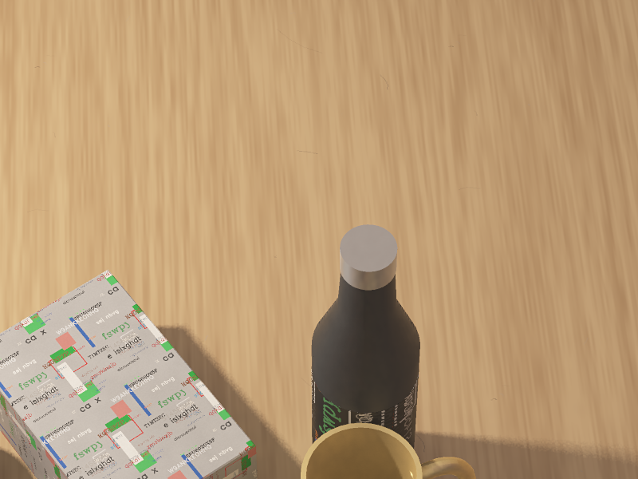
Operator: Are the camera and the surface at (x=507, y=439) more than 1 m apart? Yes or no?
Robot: Yes.
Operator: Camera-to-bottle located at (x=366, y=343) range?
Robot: About 1.32 m.
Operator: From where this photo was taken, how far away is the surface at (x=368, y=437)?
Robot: About 1.37 m.
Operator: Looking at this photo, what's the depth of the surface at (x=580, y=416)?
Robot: About 1.49 m.
